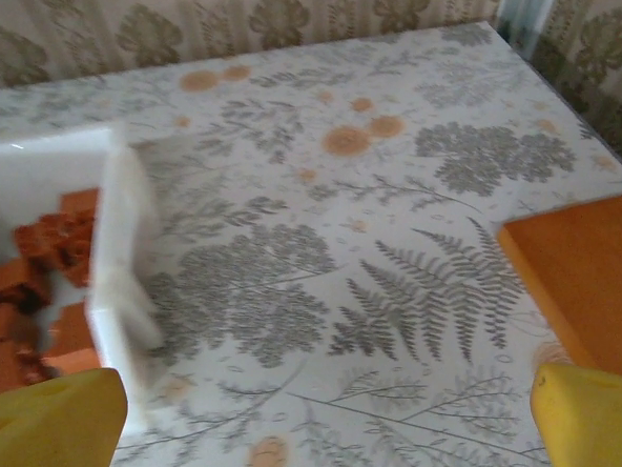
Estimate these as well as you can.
Which of the orange mat near (593,285) and the spot at pixel (405,19) is at the greater distance from the camera? The spot at pixel (405,19)
Which one is less deep in the scene, the spot at pixel (291,134) or the spot at pixel (135,27)? The spot at pixel (291,134)
Can you tell how far the spot at pixel (285,331) is from the camera? Measure in centimetres. 25.5 centimetres
Compared with the spot at pixel (164,319), is the spot at pixel (508,107) farther from the camera? Yep
I'm wondering how far the spot at pixel (508,107) is from the orange mat near (593,285). Measure in centimetres. 20.2 centimetres
What's the z-distance of the spot at pixel (429,60) from the camera? Measure in centimetres. 43.2 centimetres
What is the true 3D distance from the spot at pixel (164,319) to the spot at pixel (405,19)? Measure in centimetres. 42.7 centimetres
